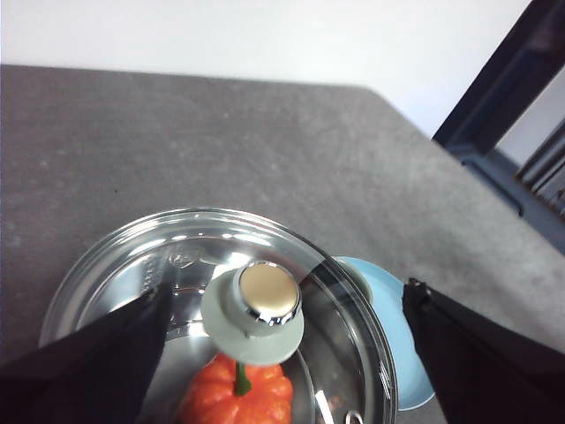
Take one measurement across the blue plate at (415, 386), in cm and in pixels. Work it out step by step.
True size ≈ 19.5 cm
Edge pixels: (365, 261), (424, 403)
Size in pixels = √((424 − 365)² + (403 − 261)²) = 154 px
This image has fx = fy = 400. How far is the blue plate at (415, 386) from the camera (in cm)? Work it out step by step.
Distance = focal length × true size / size in pixels = 400 × 19.5 / 154 = 50.6 cm
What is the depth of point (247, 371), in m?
0.297
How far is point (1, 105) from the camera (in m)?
0.537
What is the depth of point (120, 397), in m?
0.099
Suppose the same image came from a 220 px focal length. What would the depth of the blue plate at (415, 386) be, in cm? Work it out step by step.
Distance = focal length × true size / size in pixels = 220 × 19.5 / 154 = 27.9 cm
